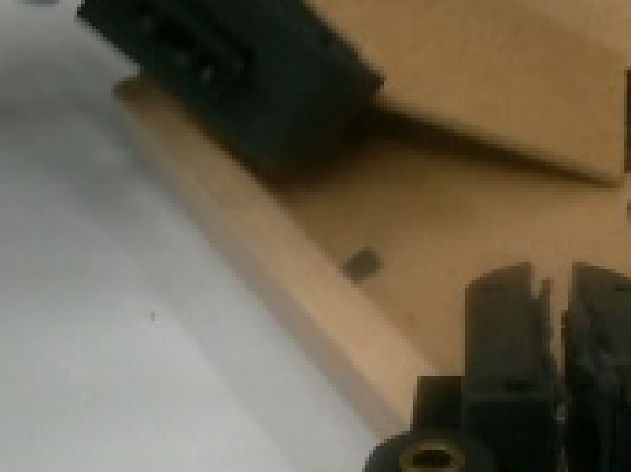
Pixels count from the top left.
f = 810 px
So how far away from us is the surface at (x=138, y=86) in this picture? Roughly 17.3 centimeters.
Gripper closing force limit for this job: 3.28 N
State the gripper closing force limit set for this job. 3.28 N
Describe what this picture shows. A blurry close view shows dark gripper jaws at the lower right, a tan box-like object with a dark blocky item at its edge, and a pale grey surface to the left.
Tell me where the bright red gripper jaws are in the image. The jaws are black, not red; they're at the lower right.
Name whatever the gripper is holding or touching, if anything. Nothing that can be seen
